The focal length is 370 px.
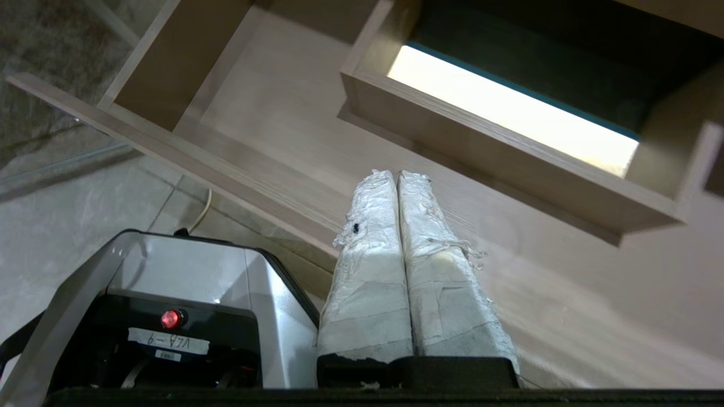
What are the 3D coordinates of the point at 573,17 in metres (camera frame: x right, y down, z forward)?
(0.322, -0.288, 0.561)

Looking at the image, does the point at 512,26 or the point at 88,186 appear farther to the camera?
the point at 88,186

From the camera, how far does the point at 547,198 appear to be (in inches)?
19.24

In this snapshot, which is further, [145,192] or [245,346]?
[145,192]

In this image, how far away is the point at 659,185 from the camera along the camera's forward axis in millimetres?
419

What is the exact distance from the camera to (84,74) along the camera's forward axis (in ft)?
2.827

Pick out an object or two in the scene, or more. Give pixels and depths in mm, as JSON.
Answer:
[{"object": "open drawer", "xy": [272, 118], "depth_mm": 556}]

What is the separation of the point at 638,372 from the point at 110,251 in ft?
2.420

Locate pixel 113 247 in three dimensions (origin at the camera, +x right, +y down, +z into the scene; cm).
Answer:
(-37.9, 6.5, 55.1)

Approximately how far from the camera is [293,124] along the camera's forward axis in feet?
1.807

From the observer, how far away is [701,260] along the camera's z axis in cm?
46.9

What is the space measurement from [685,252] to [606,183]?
0.192m

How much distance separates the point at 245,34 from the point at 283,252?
1.339ft

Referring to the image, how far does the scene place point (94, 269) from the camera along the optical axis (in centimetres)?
54.8

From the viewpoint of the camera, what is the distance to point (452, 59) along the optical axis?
0.575 m

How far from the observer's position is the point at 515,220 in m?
0.495

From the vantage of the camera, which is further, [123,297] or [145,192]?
[145,192]

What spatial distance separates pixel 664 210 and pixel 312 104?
0.457m
